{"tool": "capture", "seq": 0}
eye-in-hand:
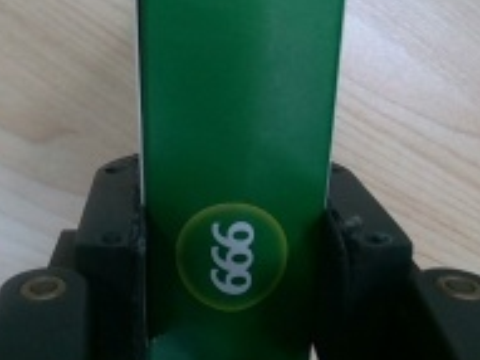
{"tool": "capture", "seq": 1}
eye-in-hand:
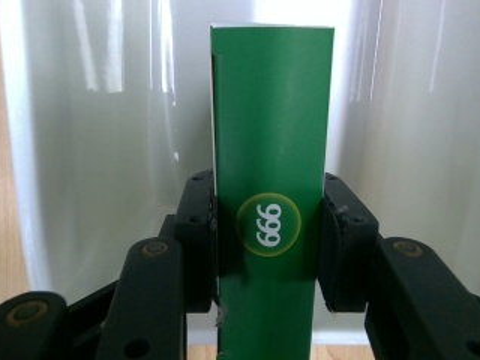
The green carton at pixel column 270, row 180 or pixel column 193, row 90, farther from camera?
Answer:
Pixel column 193, row 90.
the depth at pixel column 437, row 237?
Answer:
242 millimetres.
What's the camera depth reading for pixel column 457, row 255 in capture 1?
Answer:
236 millimetres.
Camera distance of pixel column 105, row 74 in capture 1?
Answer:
213 millimetres.
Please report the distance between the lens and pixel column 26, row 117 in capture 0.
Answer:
208 millimetres.
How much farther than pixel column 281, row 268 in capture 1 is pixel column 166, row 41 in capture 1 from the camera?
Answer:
122 millimetres.
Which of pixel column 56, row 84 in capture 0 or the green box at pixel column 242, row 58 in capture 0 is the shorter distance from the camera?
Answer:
The green box at pixel column 242, row 58 in capture 0.
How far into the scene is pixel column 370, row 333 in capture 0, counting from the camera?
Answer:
81 millimetres.
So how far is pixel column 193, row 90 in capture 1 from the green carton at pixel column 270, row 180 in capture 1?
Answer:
153 millimetres.
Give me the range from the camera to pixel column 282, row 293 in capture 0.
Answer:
89 millimetres.
